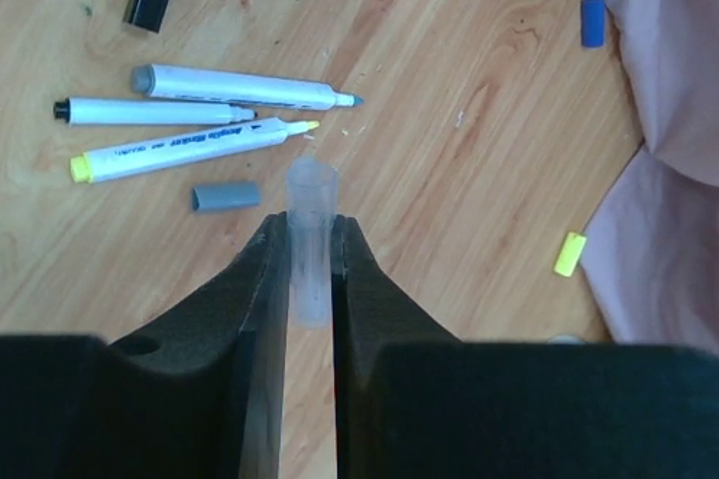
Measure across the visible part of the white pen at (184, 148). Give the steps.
Actual size: about 11.0 cm
Opposite edges: (72, 171), (316, 122)
Size in the image = sqrt((316 - 72)^2 + (171 - 122)^2) = 249 px
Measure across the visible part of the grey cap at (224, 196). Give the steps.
Actual size: about 3.1 cm
Opposite edges: (193, 199), (259, 193)
Size in the image = sqrt((259 - 193)^2 + (199 - 193)^2) = 66 px
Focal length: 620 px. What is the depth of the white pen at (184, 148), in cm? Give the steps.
Depth = focal length * actual size / size in the image = 620 * 11.0 / 249 = 27.4 cm
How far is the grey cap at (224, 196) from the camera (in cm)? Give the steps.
Depth = focal length * actual size / size in the image = 620 * 3.1 / 66 = 29.1 cm
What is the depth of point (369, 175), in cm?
33.1
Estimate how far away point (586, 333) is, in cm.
48.3
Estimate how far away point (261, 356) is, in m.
0.089
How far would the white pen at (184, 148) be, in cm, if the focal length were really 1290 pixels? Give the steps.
Depth = focal length * actual size / size in the image = 1290 * 11.0 / 249 = 57.0 cm
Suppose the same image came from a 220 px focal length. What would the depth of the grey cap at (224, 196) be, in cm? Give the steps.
Depth = focal length * actual size / size in the image = 220 * 3.1 / 66 = 10.3 cm
